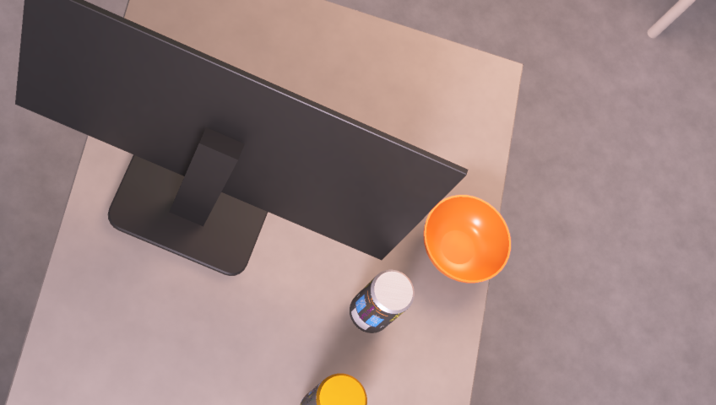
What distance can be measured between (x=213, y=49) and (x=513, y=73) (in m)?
0.515

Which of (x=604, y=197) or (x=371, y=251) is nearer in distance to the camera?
(x=371, y=251)

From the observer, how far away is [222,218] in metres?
1.922

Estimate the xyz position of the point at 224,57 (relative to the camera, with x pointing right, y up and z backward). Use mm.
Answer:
(-212, 230, -2026)

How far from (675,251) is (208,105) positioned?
1.787 meters

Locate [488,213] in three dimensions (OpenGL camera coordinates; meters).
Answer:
(0.207, -0.018, -2.024)

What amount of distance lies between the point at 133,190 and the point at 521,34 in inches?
60.98

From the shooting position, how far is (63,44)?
159.4cm

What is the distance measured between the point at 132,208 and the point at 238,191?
0.585 feet

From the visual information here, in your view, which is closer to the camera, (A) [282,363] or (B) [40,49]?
(B) [40,49]

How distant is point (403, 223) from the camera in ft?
5.711

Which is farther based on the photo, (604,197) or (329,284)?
(604,197)

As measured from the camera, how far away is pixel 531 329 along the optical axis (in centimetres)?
292.6

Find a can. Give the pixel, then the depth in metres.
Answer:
(382,301), 1.827 metres

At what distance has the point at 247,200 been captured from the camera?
72.42 inches

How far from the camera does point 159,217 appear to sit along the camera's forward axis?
74.61 inches

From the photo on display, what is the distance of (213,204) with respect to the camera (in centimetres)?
182.4

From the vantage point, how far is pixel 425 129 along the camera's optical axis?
2.085 metres
